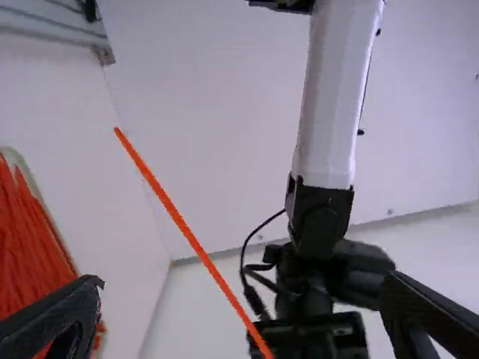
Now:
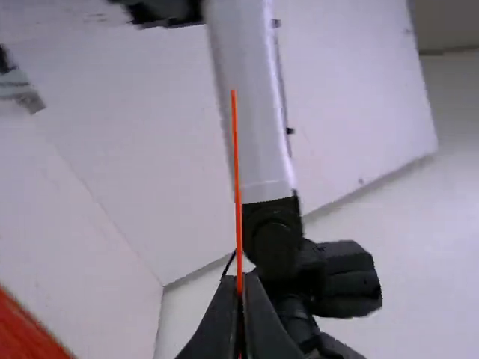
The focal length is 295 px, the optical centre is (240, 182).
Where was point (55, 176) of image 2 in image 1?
[107, 128]
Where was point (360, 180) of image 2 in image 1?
[389, 211]
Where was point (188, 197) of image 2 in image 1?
[219, 182]
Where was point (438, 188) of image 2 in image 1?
[466, 239]
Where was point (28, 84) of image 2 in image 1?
[106, 38]
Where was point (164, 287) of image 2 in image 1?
[172, 261]
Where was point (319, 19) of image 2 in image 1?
[392, 44]
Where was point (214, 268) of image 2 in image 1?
[220, 257]
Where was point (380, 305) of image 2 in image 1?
moved
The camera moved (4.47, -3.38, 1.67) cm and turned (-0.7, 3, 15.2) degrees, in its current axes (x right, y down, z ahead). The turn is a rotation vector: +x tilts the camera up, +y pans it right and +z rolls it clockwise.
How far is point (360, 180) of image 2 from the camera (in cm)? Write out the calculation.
Same point in image 1: (389, 211)
Lens distortion: small
With the camera's turn undone = (389, 211) rotated by (0.7, -3, -15.2) degrees = (372, 170)
Shift in x = 372 - 360 = 12 px
Pixels from centre = 372 - 240 = 132 px
Depth = (focal length × move right - pixels from centre × move ahead) / shift = (295 × 4.47 - 132 × 1.67) / 12 = (1318.65 - 220.44) / 12 = 1098.21 / 12 = 91.5 cm
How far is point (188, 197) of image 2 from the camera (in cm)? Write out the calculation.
Same point in image 1: (219, 182)
Lens distortion: small
With the camera's turn undone = (219, 182) rotated by (0.7, -3, -15.2) degrees = (204, 186)
Shift in x = 204 - 188 = 16 px
Pixels from centre = 204 - 240 = -36 px
Depth = (focal length × move right - pixels from centre × move ahead) / shift = (295 × 4.47 - (-36) × 1.67) / 16 = (1318.65 - (-60.12)) / 16 = 1378.77 / 16 = 86.2 cm
